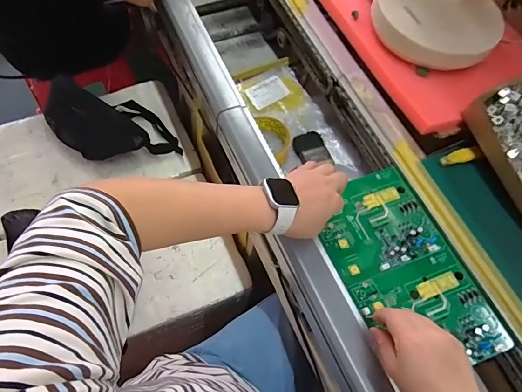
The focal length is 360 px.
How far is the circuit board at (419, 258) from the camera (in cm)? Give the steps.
Edges: (351, 180), (474, 364)
Actual span ≈ 28.9 cm
Span in pixels = √((474 - 351)² + (364 - 180)²) = 221 px
Distance from the camera = focal length × actual span / span in pixels = 360 × 28.9 / 221 = 47.1 cm
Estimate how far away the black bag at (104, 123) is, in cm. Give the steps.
Edges: (44, 107), (181, 154)
Actual span ≈ 31.4 cm
Span in pixels = √((181 - 44)² + (154 - 107)²) = 145 px
Distance from the camera = focal length × actual span / span in pixels = 360 × 31.4 / 145 = 78.0 cm
